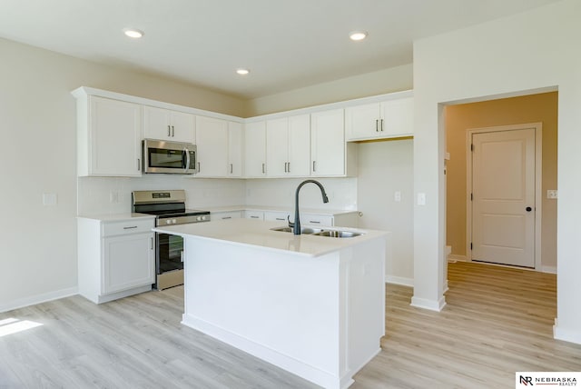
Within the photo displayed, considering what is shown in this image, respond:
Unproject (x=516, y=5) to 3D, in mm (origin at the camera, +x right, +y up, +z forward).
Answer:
(1843, 1539, 2750)

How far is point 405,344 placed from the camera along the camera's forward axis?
265 cm

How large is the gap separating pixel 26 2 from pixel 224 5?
5.09ft

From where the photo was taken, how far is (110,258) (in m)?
3.57

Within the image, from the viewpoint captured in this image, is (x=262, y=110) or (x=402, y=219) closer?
(x=402, y=219)

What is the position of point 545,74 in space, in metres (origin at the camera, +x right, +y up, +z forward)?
(2.10, 0.98, 2.77)

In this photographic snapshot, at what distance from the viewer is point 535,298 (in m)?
3.67

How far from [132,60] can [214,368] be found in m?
3.43

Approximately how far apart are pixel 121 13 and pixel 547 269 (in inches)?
237

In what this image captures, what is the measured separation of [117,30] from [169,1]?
83 cm

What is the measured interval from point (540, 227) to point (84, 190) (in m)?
6.08

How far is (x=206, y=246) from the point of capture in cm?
282

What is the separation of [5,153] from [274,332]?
127 inches

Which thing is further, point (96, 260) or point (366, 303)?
point (96, 260)

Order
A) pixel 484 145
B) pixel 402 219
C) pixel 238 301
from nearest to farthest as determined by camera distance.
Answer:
1. pixel 238 301
2. pixel 402 219
3. pixel 484 145

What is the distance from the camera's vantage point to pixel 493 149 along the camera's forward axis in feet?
17.1

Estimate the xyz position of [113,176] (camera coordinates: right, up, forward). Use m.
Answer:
(-2.07, 0.21, 3.93)

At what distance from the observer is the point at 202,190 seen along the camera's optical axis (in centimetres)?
516

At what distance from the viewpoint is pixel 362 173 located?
4.55 metres

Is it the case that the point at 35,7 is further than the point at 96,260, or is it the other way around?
the point at 96,260

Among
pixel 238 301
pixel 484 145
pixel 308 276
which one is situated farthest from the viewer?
pixel 484 145

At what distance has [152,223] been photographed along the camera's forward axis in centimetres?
393

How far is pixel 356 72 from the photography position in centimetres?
442
